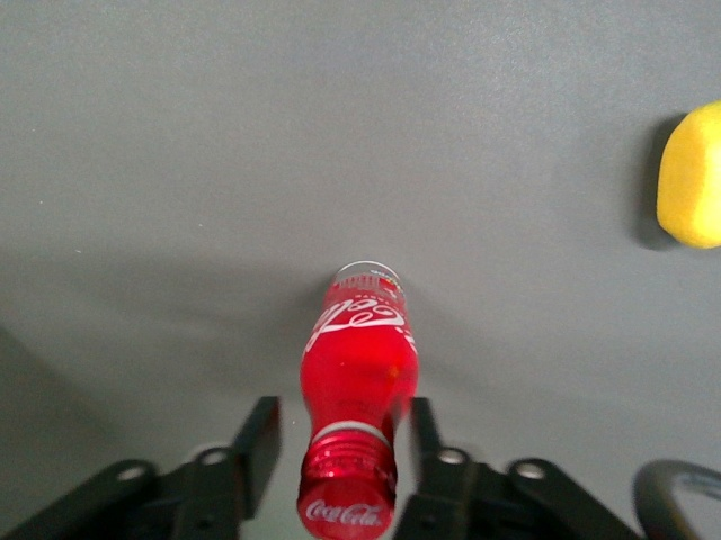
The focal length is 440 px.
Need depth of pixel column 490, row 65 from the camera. approximately 0.257 metres
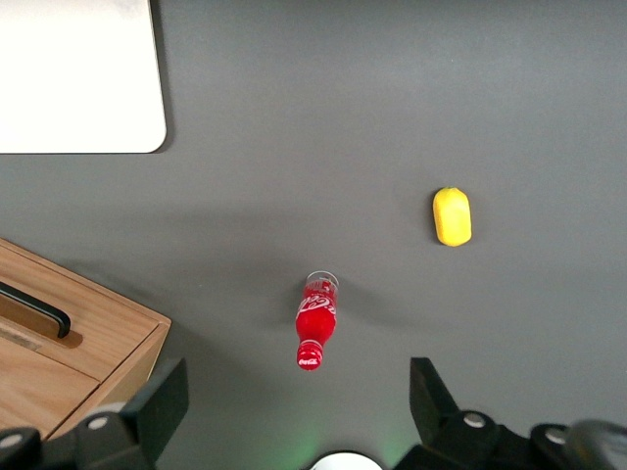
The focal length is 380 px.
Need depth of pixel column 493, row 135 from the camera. approximately 0.499 metres
